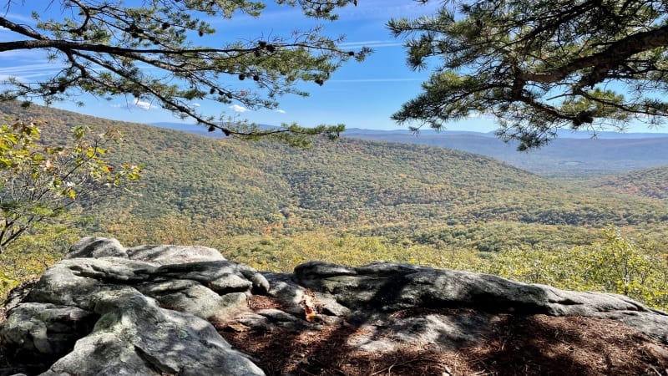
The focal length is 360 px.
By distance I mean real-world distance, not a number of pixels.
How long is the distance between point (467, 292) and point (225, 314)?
9.14ft

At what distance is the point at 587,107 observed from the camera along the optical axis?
19.0 ft

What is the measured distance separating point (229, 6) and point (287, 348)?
4.18 m

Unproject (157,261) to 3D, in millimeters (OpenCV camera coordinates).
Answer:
(-2697, 1116, 5449)

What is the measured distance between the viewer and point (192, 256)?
587cm

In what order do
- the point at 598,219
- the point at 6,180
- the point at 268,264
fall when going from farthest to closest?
the point at 598,219, the point at 268,264, the point at 6,180

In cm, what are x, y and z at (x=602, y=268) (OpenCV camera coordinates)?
(922, 277, 1226)

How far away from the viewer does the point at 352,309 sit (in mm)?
4102

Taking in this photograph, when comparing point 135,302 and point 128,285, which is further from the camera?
point 128,285

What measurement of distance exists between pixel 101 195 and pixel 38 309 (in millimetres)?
2954

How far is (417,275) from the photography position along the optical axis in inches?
179

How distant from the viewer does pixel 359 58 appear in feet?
16.2

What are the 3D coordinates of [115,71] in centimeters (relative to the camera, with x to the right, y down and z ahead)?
(-282, -150, 461)

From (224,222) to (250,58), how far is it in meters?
76.3

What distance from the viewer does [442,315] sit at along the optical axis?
386cm

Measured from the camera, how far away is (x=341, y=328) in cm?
367

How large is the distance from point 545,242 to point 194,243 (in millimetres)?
45081

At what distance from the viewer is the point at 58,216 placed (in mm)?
3994

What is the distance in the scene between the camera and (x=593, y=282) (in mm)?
12039

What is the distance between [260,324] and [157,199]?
8230 cm

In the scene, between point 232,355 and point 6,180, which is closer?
point 232,355

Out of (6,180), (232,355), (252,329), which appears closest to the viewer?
(232,355)

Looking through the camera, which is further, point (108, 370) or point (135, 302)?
point (135, 302)
